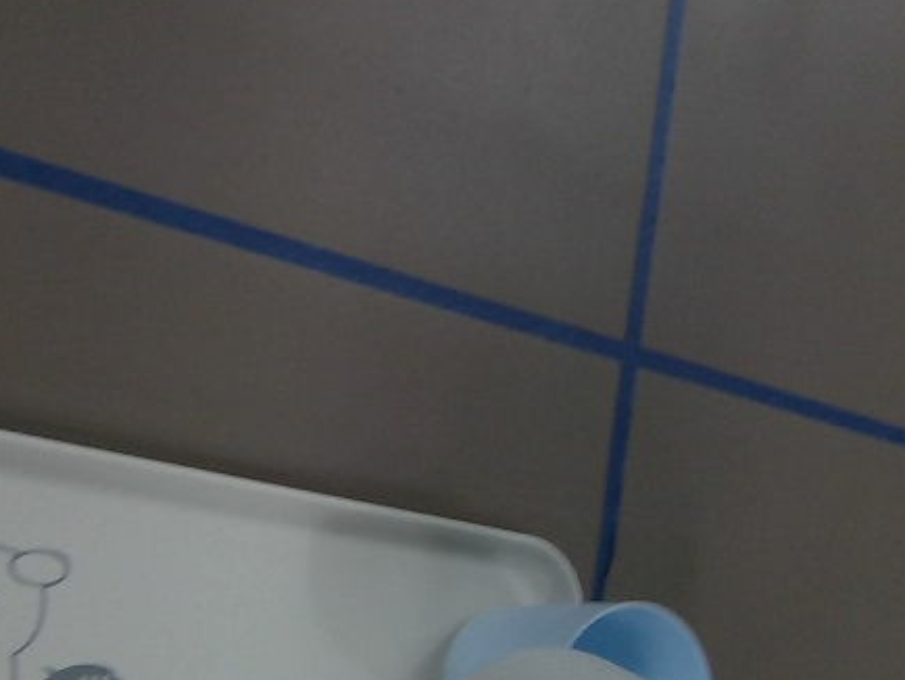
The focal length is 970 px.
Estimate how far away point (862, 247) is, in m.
0.54
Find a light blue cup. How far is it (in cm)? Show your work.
Position in the image: (641, 637)
Edges: (454, 638), (705, 658)
Size in pixels = √((705 − 454)² + (658 − 638)²) = 252 px
True size ≈ 9.8 cm
Depth = focal length × true size / size in pixels = 970 × 9.8 / 252 = 37.7 cm
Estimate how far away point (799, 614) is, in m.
0.50
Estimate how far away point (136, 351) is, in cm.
35.4
